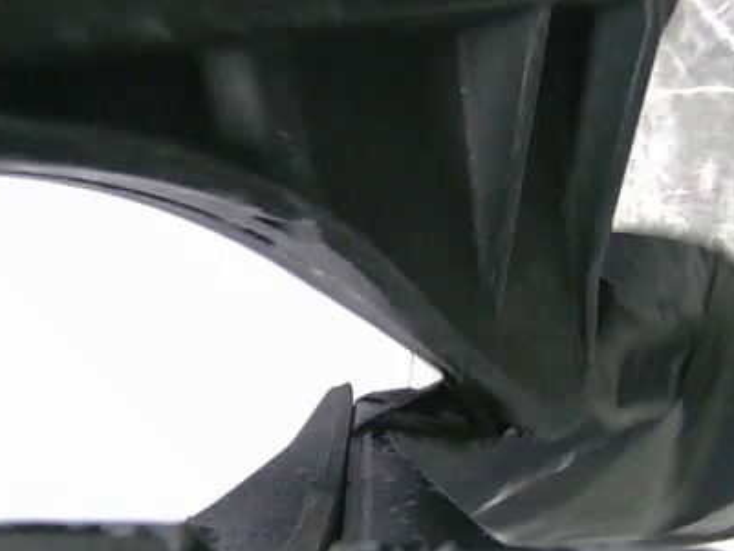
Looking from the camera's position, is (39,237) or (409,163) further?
(39,237)

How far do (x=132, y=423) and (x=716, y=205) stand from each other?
1.382ft

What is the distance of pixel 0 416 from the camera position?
477mm

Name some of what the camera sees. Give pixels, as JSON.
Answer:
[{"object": "crumpled film", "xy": [720, 412]}]

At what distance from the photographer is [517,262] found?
115 mm

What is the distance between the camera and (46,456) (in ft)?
1.611

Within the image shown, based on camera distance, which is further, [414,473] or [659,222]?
[659,222]

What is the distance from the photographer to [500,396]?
0.391ft

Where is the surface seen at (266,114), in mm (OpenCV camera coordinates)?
(-10, -17, 76)

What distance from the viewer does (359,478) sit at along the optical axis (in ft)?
0.314

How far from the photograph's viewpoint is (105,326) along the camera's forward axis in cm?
52.0

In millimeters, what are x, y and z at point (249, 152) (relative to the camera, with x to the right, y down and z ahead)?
(-12, -13, 75)

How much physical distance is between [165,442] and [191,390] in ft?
0.141

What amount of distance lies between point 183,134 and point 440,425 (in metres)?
0.083

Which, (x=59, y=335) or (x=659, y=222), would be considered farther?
(x=59, y=335)

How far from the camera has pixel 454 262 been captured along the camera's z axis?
0.106 meters

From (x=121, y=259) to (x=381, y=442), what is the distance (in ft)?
1.504

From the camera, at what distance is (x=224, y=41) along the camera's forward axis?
2.77 inches
